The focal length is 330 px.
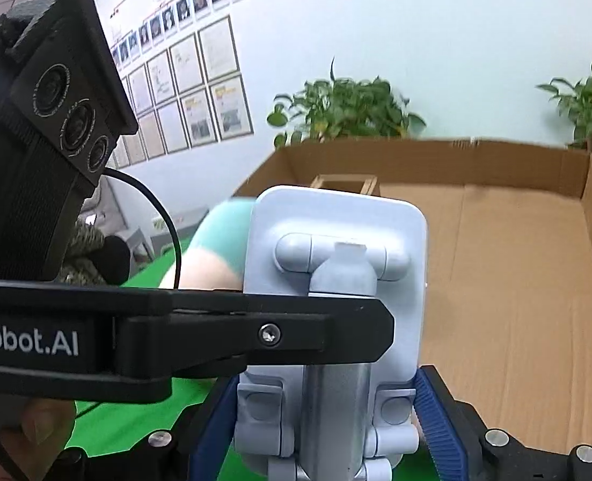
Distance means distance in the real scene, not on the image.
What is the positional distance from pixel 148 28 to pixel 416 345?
2307 mm

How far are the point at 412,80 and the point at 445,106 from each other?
0.155m

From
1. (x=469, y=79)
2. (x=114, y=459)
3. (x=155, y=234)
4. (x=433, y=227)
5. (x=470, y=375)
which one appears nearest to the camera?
(x=114, y=459)

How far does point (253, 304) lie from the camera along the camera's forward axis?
0.070 metres

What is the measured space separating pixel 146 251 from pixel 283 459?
2145 mm

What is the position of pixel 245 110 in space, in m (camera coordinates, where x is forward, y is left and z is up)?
(1.562, 0.263, 0.656)

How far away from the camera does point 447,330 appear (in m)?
0.266

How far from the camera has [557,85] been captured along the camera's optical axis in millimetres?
766

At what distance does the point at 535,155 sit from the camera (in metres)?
0.323

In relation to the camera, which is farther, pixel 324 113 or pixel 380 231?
pixel 324 113

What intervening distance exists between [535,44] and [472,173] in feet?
2.999

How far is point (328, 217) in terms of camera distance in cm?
10.9

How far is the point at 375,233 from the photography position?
108mm

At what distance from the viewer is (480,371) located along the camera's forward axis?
0.742ft

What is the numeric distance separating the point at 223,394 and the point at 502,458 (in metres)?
0.080

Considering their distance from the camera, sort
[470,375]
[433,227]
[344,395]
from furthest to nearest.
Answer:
[433,227] → [470,375] → [344,395]

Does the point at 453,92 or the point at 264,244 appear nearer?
the point at 264,244

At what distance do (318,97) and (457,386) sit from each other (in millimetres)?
1118

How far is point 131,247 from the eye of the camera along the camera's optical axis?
1.919 m

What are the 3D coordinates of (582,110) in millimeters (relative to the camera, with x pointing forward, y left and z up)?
(644, -825, 433)

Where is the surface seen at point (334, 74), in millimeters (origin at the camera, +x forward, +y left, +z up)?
(1238, -141, 694)

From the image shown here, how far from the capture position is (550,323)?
22.6 cm
